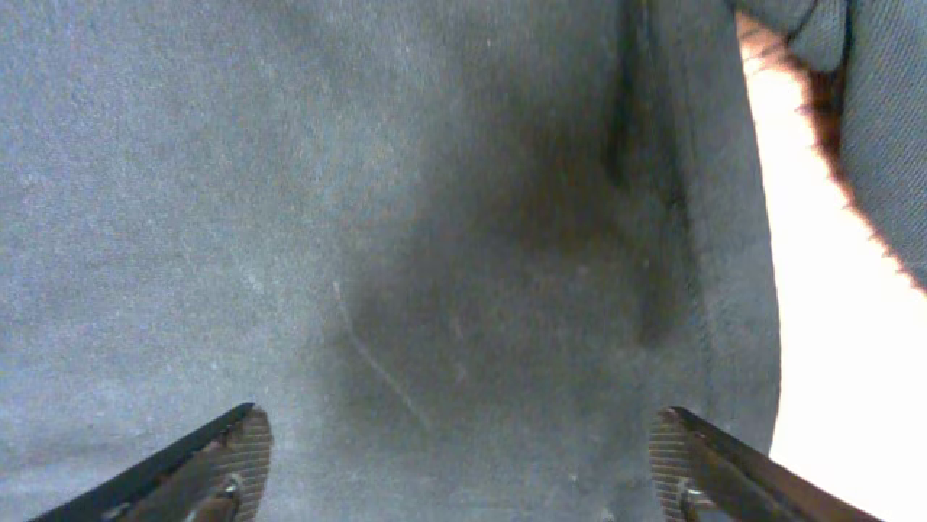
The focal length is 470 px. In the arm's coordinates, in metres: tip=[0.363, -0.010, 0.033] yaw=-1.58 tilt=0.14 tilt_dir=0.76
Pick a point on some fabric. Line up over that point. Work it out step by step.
Fabric: at (384, 216)
Where the gripper would land: (474, 335)
Error right in the image ≈ -0.024 m
Error up in the image ≈ 0.034 m
Image right, in the arm's axes = (cos(yaw), sin(yaw)) = (cos(-1.58), sin(-1.58)) = (-0.009, -1.000)
Image up, in the arm's axes = (-sin(yaw), cos(yaw)) = (1.000, -0.009)
Move = error right * image right + error up * image up = -0.024 * (-0.009, -1.000) + 0.034 * (1.000, -0.009) = (0.034, 0.024) m
Target = tip + move = (0.363, -0.010) + (0.034, 0.024) = (0.397, 0.014) m
Distance to move = sqrt(0.034^2 + 0.024^2) = 0.042 m
Lined up before moving (within 0.02 m)? 0.042 >= 0.02, so no
